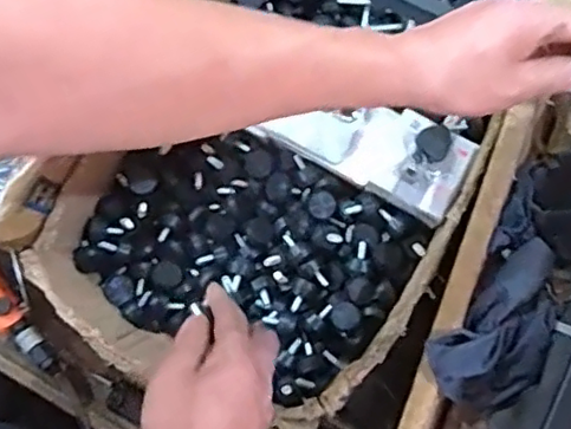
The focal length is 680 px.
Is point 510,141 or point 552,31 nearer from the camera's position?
point 552,31

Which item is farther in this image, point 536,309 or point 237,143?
point 237,143

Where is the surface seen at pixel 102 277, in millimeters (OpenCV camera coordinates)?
(-186, 62, 724)

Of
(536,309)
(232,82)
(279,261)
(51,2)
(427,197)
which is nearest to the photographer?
(51,2)

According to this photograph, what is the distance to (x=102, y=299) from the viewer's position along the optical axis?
0.70 m

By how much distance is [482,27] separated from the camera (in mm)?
429

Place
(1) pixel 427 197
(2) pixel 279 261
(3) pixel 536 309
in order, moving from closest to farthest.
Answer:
(3) pixel 536 309, (1) pixel 427 197, (2) pixel 279 261

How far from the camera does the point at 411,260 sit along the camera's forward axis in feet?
2.23

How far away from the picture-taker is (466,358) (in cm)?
54.4

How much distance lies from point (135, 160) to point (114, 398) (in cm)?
27.4

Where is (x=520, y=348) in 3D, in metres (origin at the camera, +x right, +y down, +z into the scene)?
(0.191, 0.108, 0.548)

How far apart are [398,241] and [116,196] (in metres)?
0.30

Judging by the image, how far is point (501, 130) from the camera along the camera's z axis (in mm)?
579

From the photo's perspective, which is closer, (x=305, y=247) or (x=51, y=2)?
(x=51, y=2)

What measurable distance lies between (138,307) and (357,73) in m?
0.39

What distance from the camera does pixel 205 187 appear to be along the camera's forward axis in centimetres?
72.6

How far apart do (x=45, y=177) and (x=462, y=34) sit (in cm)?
39.2

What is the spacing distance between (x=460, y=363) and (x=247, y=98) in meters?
0.28

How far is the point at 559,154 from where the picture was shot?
1.978 feet

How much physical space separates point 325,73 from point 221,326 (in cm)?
21.8

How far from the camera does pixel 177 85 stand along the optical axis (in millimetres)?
383

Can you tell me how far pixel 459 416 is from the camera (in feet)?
1.90

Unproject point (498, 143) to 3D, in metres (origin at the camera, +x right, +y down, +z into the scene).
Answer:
(0.185, -0.062, 0.576)
